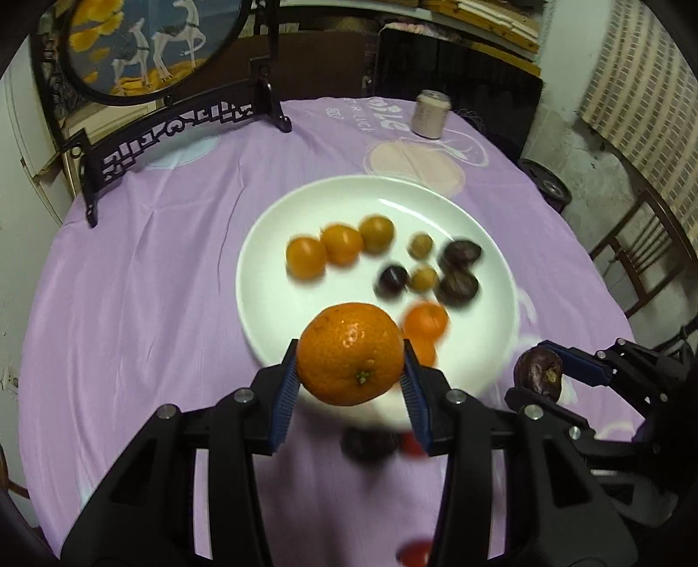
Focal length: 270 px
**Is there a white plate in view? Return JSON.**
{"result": true}

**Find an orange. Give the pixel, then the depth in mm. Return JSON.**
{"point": [352, 353], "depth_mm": 90}

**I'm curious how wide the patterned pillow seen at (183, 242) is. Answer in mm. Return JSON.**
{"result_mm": null}

